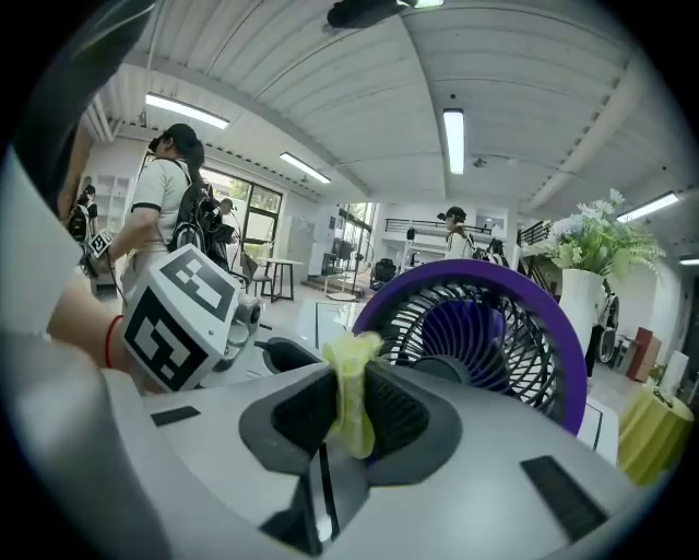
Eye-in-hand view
Q1. Tell me the distance from the camera to the point at (250, 350).
A1. 0.13 m

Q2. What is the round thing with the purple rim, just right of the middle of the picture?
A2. It looks like a fan with a dark, curved-spoke grille.

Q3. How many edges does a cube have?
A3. A cube has twelve edges.

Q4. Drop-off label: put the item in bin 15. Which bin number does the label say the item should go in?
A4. The label says it should go in bin 15.

Q5. Camera-to-yellow cloth at pixel (350, 399) range?
A5. 0.09 m

Q6. Is the point at (353, 310) located more distant from the camera compared to the point at (450, 201)? (Y/N)
A6. N

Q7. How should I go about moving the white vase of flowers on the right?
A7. Hold it firmly by the body and keep it upright so the flowers don't tip it over.

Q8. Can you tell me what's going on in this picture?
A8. A wide fisheye view of a bright indoor workspace shows a gripper holding something yellow, with several people wearing backpacks around the room.

